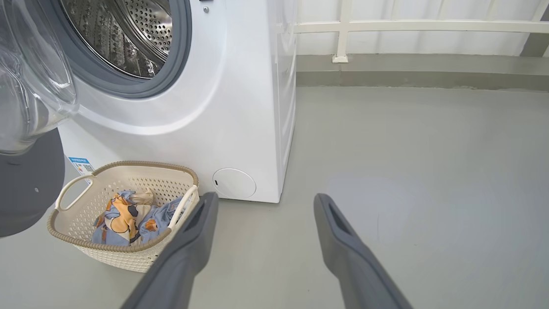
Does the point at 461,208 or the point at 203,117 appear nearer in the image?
the point at 203,117

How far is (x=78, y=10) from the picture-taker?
0.476 meters

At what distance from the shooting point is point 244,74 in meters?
0.391

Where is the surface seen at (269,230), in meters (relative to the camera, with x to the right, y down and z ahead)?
(-0.012, 0.171, 0.554)

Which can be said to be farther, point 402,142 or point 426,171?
point 402,142

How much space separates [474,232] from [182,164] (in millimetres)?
641

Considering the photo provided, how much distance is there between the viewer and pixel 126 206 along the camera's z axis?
523 millimetres

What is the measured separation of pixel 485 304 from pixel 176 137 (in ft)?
2.075

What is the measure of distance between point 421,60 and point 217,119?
1.082 m

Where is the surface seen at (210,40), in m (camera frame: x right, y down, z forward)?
(-0.100, -0.177, 0.380)

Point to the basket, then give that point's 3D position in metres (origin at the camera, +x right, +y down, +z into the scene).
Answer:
[125, 168], at (-0.360, 0.033, 0.571)

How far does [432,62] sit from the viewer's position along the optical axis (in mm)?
1112

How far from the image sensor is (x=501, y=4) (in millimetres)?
973

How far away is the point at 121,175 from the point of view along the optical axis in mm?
578

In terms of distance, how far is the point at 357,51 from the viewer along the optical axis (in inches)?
48.76

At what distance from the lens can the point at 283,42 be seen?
0.468 metres

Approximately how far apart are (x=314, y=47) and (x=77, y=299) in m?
1.235

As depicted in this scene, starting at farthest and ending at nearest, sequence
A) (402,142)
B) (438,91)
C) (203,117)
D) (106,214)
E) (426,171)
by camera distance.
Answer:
(438,91), (402,142), (426,171), (106,214), (203,117)
